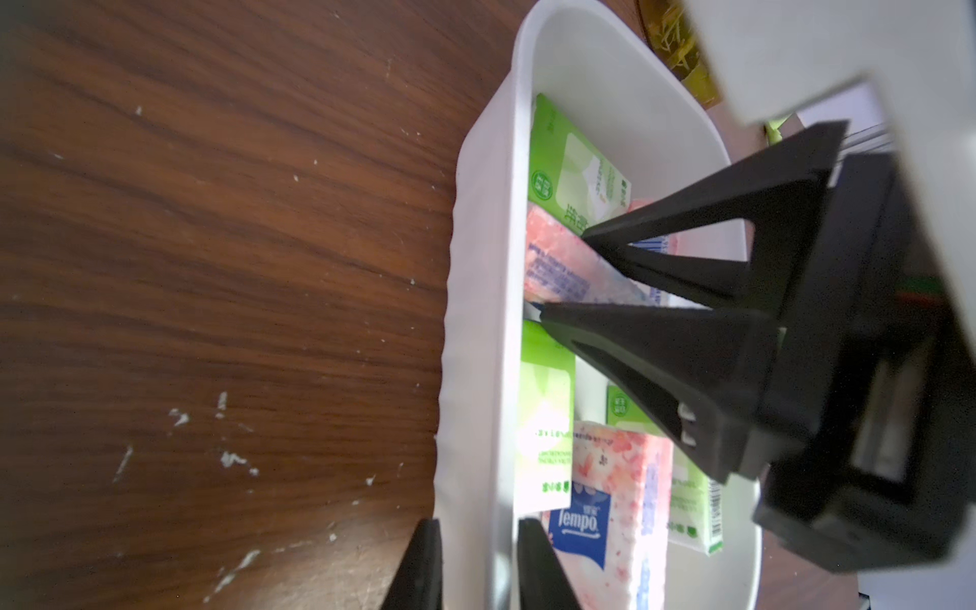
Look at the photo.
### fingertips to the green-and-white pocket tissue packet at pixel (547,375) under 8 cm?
yes

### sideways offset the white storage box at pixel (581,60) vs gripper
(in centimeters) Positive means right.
4.0

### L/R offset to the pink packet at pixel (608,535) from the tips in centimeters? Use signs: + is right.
4.9

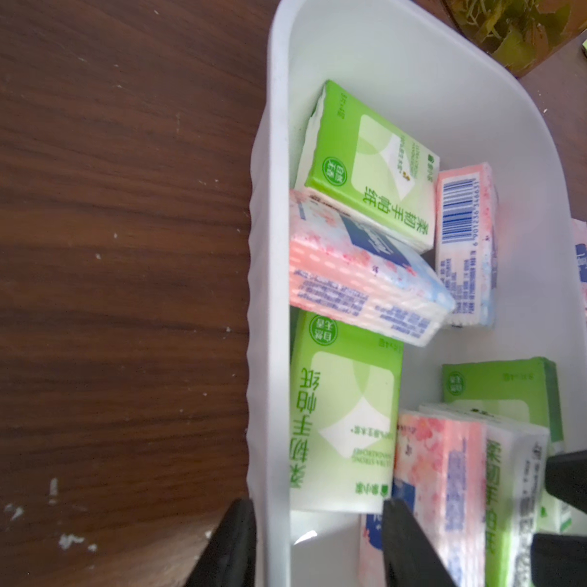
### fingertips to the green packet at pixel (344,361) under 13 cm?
yes

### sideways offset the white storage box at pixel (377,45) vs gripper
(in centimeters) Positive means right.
2.1

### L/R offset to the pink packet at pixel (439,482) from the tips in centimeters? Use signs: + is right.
4.3

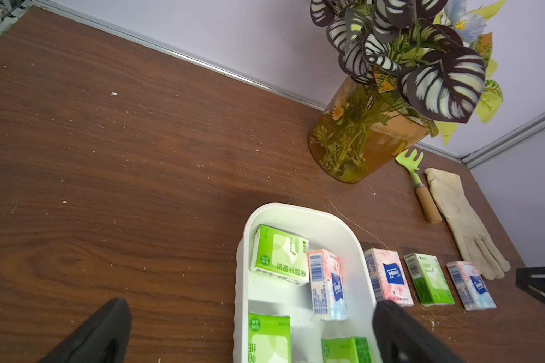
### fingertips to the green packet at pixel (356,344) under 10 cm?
no

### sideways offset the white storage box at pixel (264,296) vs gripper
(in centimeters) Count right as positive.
1.0

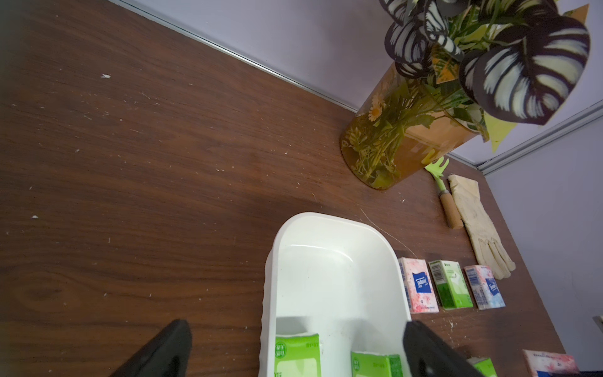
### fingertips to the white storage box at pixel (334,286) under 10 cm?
no

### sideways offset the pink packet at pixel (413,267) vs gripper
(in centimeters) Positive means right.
17.4

